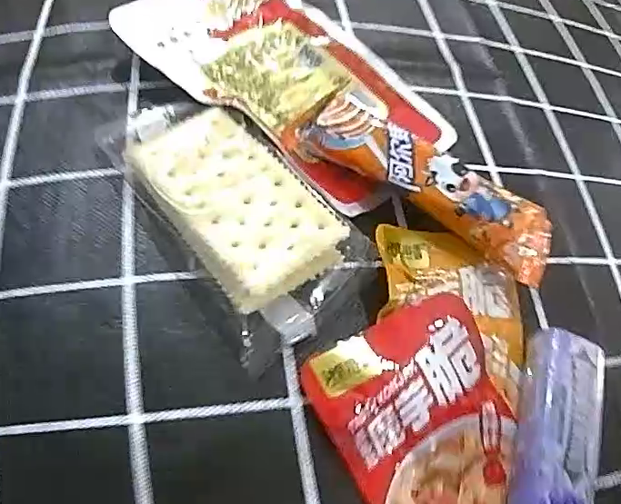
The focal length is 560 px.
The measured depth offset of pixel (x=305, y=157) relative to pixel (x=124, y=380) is 4.6 cm.
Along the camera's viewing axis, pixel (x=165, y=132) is 20.3 cm out.
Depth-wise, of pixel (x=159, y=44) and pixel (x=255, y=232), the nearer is pixel (x=255, y=232).
